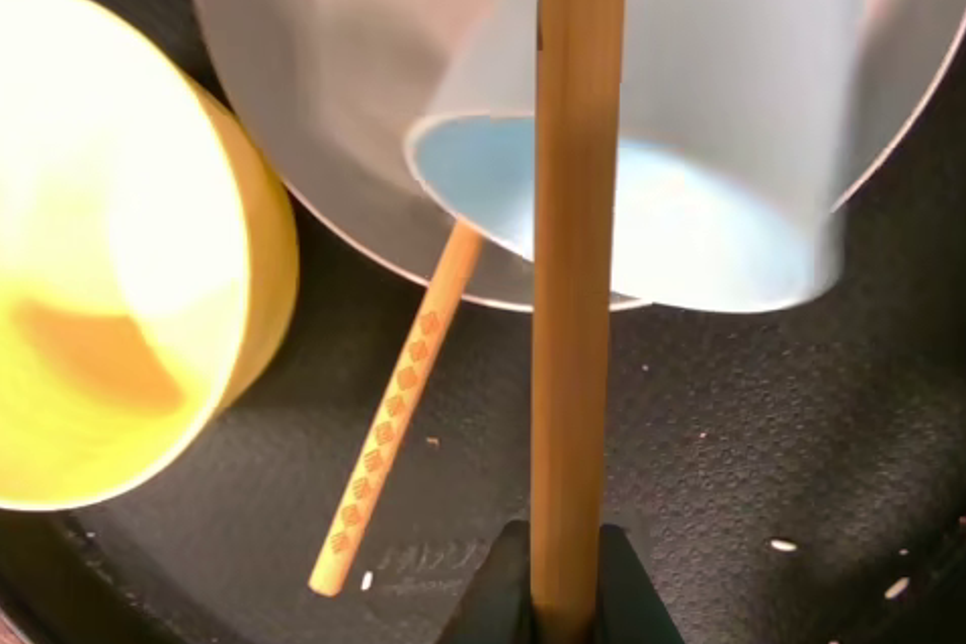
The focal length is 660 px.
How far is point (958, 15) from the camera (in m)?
0.140
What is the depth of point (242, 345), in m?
0.146
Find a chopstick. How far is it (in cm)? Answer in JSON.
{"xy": [418, 357], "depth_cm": 14.2}
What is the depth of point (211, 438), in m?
0.200
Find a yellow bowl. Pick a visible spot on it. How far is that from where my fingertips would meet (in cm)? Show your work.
Where the fingertips would meet: pixel (547, 557), depth ~ 9.5 cm
Yellow bowl: pixel (102, 244), depth ~ 19.5 cm
Forward = object depth - fingertip depth = 19.5 - 9.5 = 10.0 cm
Right of the fingertips ~ -13.3 cm
Down from the fingertips ~ -5.6 cm
Distance = sqrt(forward**2 + right**2 + down**2) = sqrt(10.0**2 + (-13.3)**2 + (-5.6)**2) = 17.6 cm
